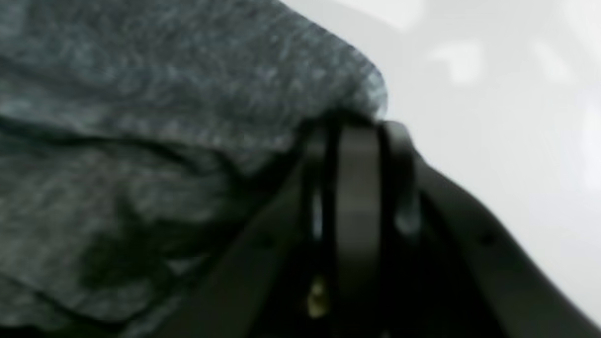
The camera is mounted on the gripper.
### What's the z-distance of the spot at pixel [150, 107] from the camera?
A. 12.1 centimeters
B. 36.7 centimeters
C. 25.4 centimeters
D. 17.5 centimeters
A

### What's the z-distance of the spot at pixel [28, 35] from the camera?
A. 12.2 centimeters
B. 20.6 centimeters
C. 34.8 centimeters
A

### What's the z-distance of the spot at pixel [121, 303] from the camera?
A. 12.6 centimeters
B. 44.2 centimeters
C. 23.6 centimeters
A

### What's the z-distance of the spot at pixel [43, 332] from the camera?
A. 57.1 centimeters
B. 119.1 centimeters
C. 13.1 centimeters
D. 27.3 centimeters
C

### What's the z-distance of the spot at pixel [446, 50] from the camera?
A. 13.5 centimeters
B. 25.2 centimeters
A

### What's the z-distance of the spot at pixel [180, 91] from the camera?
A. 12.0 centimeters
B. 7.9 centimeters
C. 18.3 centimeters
A

